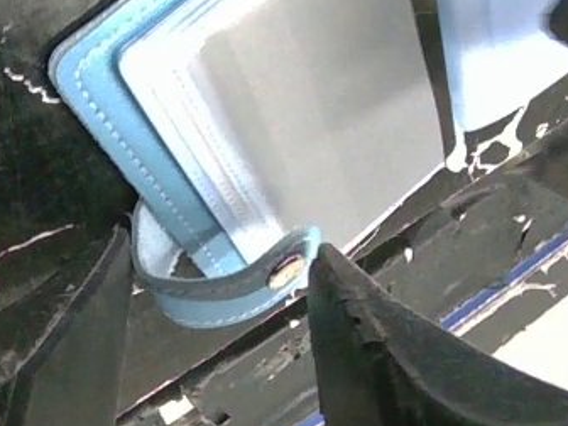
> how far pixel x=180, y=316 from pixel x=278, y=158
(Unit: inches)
1.5 in
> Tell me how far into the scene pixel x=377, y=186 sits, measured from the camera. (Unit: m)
0.186 m
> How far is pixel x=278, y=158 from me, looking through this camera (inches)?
6.2 in
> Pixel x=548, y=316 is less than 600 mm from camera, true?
yes
